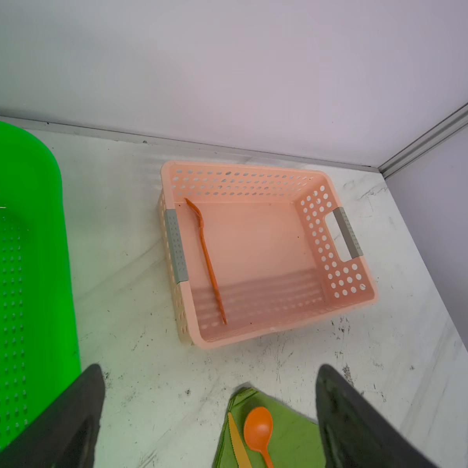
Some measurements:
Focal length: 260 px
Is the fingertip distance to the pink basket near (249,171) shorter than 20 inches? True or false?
true
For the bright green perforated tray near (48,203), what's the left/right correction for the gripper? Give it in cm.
left 15.2 centimeters
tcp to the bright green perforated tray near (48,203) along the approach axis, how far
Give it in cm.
17.4 centimeters
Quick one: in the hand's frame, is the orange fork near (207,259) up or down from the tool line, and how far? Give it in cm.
down 11.6 centimeters
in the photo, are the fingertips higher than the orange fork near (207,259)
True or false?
false
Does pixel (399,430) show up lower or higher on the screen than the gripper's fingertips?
lower
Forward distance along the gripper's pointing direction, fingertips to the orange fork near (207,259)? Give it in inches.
10.2 inches
